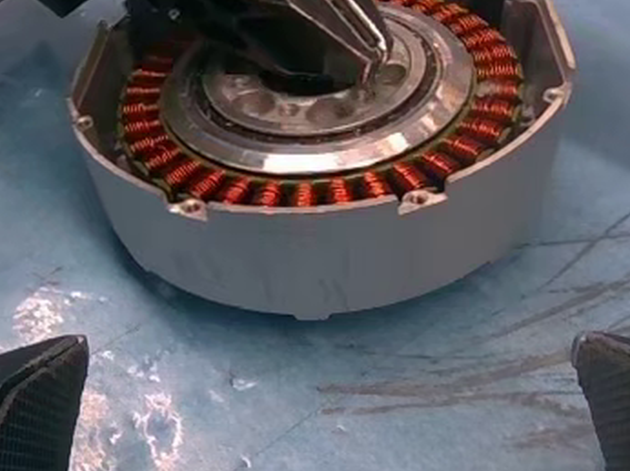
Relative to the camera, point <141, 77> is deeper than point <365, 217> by 40 millimetres.
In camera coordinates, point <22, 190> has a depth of 165 millimetres.
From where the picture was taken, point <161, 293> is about 142 millimetres away.
